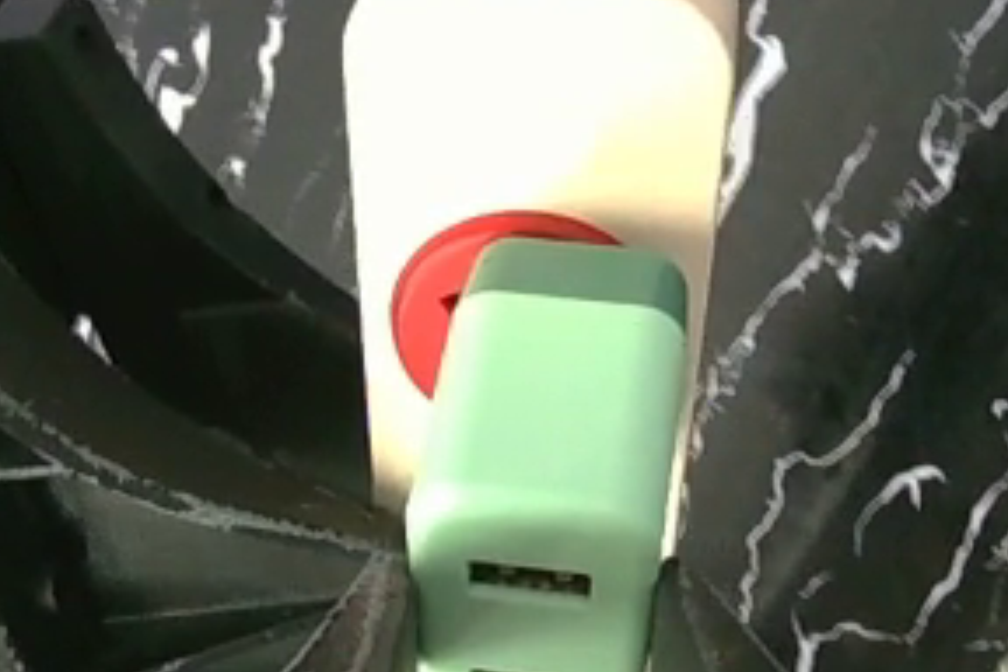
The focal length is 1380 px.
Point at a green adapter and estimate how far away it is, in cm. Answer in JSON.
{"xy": [551, 449], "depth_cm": 13.6}
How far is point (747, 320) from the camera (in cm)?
31.8
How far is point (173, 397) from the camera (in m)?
0.229
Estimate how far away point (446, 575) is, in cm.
13.8
